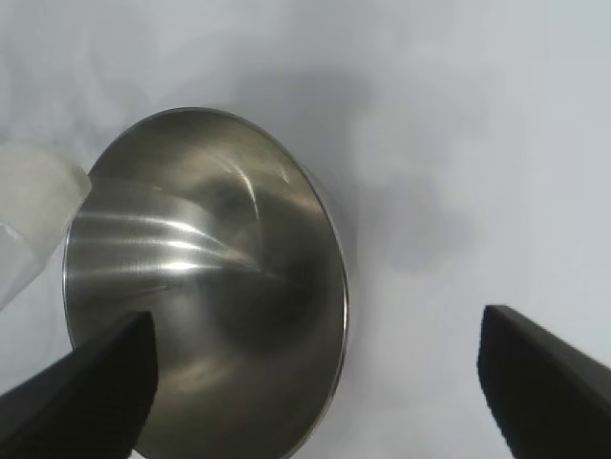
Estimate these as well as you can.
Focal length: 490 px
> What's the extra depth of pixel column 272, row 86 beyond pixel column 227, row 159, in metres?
Approximately 0.050 m.
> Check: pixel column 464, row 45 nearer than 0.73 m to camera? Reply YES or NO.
YES.
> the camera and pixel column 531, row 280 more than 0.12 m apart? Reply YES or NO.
YES.
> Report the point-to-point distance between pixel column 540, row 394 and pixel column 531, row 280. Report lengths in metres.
Roughly 0.210 m.
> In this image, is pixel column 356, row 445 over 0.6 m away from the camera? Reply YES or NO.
NO.
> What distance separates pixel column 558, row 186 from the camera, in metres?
Approximately 0.284 m.
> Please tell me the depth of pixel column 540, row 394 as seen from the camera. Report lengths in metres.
Looks like 0.094 m.
